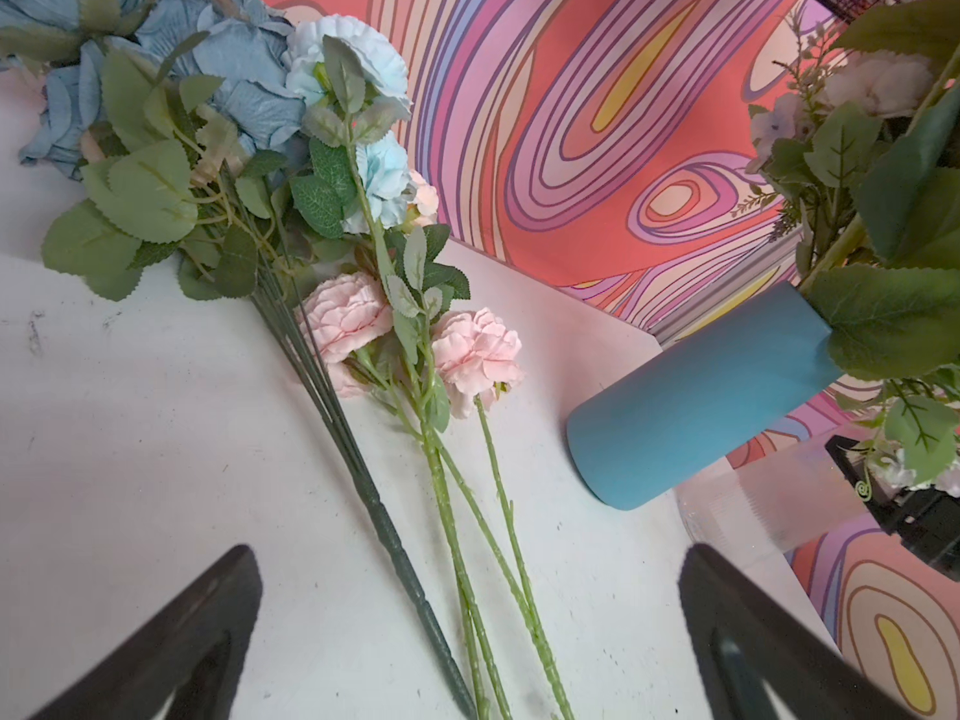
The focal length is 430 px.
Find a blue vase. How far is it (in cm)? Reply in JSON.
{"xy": [688, 407], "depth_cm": 33.2}
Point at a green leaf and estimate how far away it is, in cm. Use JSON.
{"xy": [87, 245], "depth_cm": 18.7}
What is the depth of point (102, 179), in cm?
17.5
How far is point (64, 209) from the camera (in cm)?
22.7
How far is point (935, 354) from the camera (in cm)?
23.8
